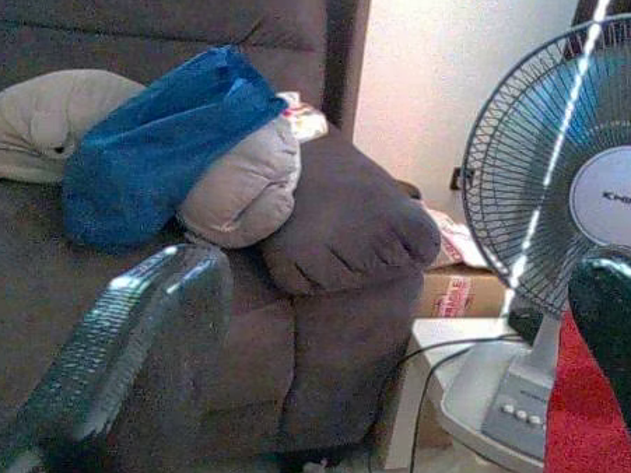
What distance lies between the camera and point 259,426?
1000 millimetres

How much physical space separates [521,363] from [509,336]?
0.512 feet

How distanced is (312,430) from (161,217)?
18.47 inches

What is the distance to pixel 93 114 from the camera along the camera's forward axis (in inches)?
41.14

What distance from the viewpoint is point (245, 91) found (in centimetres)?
91.0

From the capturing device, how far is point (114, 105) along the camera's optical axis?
1.063 meters

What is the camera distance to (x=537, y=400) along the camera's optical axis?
2.579ft

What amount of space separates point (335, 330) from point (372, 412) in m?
0.226

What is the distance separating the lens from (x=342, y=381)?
992 millimetres

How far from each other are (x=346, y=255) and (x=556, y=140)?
374 millimetres

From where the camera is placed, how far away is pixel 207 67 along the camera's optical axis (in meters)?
0.936

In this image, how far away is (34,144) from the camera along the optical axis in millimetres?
1027

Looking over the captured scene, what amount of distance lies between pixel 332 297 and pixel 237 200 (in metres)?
0.219

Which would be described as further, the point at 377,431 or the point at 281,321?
the point at 377,431

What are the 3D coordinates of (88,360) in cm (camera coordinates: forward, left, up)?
(6.7, 2.6, -1.4)

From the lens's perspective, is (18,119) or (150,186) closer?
(150,186)

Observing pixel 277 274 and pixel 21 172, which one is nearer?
pixel 277 274

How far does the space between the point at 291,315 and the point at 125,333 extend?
0.854 meters

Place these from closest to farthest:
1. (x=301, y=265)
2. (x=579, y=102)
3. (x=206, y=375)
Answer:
(x=206, y=375)
(x=579, y=102)
(x=301, y=265)

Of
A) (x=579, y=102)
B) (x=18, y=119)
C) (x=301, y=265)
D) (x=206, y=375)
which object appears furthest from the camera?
(x=18, y=119)

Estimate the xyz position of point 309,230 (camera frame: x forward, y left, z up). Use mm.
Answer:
(897, 7, 10)

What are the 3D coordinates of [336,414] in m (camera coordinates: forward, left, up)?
(1.030, -0.040, -0.327)

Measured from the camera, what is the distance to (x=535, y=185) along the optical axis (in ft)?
2.034
